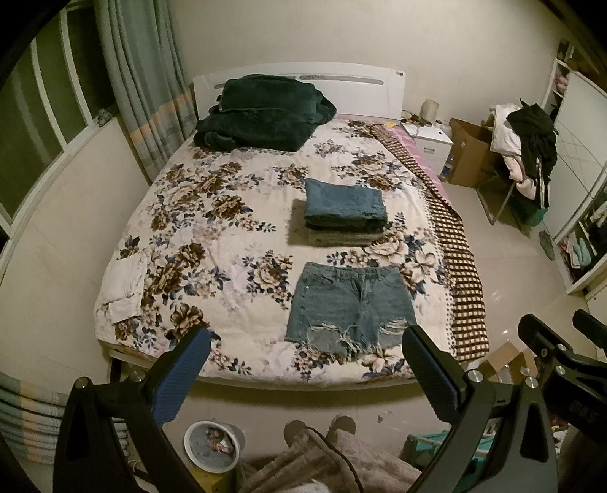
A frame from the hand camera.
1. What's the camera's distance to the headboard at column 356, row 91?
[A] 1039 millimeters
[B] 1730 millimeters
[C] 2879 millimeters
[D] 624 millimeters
[B] 1730 millimeters
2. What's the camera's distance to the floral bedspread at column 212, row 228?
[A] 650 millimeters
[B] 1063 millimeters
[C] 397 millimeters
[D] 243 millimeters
[B] 1063 millimeters
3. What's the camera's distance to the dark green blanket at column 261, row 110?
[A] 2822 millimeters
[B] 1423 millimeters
[B] 1423 millimeters
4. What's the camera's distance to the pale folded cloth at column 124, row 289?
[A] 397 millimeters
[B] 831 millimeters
[B] 831 millimeters
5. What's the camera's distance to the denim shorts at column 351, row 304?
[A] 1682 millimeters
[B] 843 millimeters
[B] 843 millimeters
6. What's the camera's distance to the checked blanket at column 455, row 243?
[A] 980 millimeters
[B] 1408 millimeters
[A] 980 millimeters
